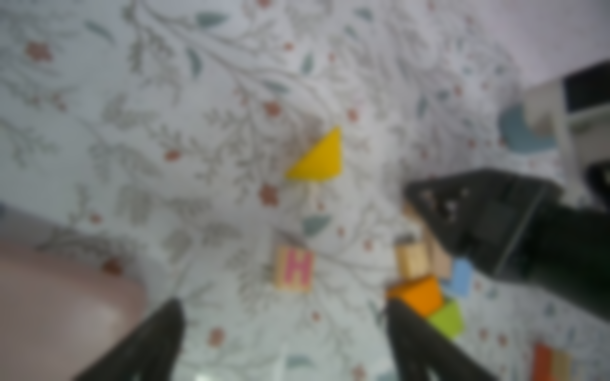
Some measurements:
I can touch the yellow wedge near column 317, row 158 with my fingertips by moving 3 centimetres to the right, 3 centimetres up and 10 centimetres forward.
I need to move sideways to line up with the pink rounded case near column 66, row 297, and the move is 11 centimetres to the left.
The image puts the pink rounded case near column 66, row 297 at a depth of 11 centimetres.
